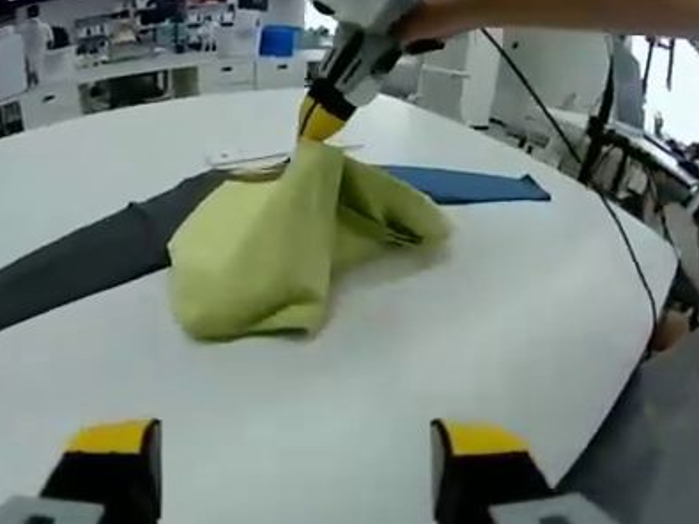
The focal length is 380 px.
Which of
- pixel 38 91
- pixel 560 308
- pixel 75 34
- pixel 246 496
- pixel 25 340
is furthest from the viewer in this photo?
pixel 75 34

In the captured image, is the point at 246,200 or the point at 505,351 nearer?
the point at 505,351

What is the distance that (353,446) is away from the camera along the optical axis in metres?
0.21

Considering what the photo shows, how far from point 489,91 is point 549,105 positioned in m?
0.98

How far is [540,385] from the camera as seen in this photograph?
0.877ft

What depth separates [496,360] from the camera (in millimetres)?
285

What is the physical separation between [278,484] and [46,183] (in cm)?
57.8

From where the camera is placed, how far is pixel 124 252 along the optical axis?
1.074ft

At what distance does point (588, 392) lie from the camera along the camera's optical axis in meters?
0.26

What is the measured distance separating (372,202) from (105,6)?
702.9 cm

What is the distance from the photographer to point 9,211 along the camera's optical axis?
36.8cm

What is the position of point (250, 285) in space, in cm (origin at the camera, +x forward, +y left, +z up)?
(27.7, 7.5, -1.8)

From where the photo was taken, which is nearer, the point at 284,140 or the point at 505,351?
the point at 505,351

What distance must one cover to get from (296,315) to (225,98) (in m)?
0.92

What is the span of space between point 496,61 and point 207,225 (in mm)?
4954

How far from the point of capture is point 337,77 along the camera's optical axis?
0.31 metres

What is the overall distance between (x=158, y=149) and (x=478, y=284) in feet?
1.84

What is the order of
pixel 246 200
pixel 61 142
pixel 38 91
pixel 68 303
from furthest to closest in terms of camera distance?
pixel 38 91 → pixel 61 142 → pixel 246 200 → pixel 68 303

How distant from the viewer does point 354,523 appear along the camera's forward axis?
0.554 feet

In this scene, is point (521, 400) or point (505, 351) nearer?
point (521, 400)

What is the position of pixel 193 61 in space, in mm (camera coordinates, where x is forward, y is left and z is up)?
(2050, 979, 1342)

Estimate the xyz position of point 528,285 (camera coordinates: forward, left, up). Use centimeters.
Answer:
(37.8, -19.9, -2.5)

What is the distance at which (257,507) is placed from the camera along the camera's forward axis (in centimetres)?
16.8
